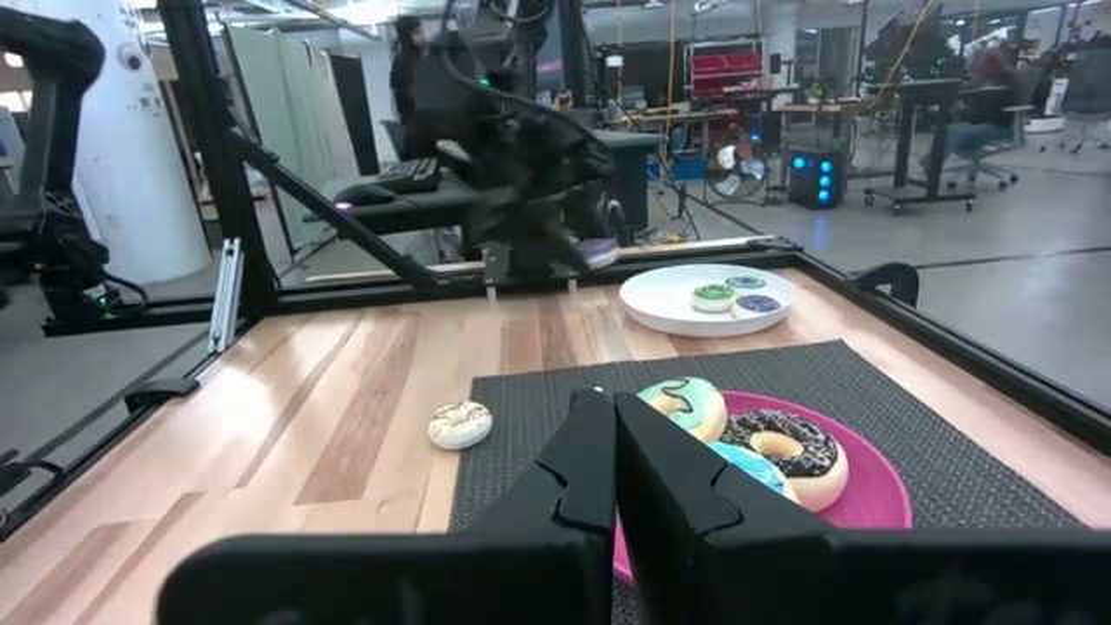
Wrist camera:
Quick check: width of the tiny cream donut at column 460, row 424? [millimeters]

The width of the tiny cream donut at column 460, row 424 is 48 mm.

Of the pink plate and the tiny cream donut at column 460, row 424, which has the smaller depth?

In this photo, of the pink plate and the tiny cream donut at column 460, row 424, the one closer to the camera is the pink plate.

